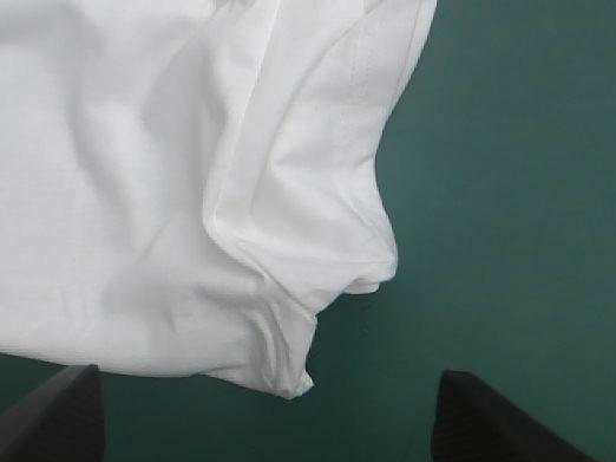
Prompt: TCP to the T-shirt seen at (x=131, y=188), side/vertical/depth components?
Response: 0.063 m left / 0.007 m up / 0.162 m forward

